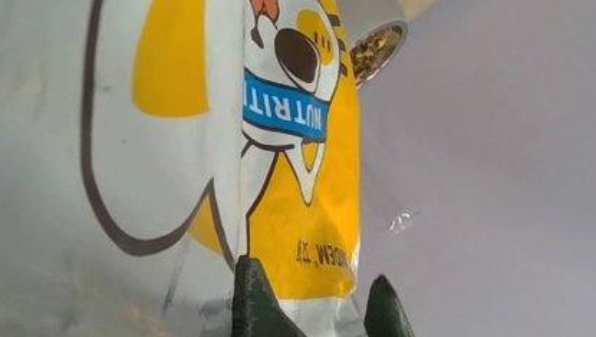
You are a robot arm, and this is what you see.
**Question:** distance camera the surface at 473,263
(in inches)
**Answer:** 31.8

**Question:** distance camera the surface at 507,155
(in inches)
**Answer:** 33.1

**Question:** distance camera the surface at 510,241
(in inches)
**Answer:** 31.9

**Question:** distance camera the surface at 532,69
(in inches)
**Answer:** 34.1

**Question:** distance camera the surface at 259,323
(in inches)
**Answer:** 3.9

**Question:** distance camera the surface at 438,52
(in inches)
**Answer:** 34.9

